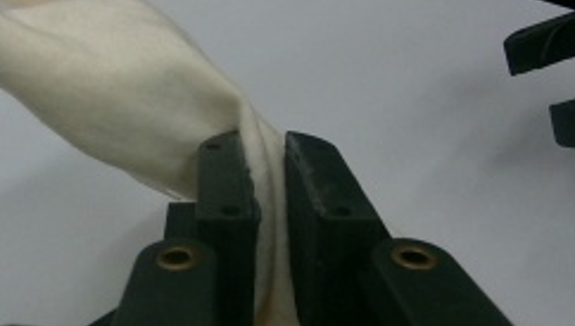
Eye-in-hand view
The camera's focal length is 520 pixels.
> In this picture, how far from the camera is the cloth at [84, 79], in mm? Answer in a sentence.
The camera is separated from the cloth at [84, 79] by 96 mm.
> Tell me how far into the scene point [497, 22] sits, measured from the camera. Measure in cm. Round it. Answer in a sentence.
The distance between the lens and point [497, 22] is 45 cm.
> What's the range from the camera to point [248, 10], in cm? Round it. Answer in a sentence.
Point [248, 10] is at a depth of 44 cm.
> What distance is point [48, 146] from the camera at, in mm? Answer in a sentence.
Relative to the camera, point [48, 146] sits at a depth of 297 mm.
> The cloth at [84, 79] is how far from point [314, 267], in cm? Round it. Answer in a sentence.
The direct distance between point [314, 267] and the cloth at [84, 79] works out to 6 cm.
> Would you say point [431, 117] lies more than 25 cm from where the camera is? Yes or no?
Yes
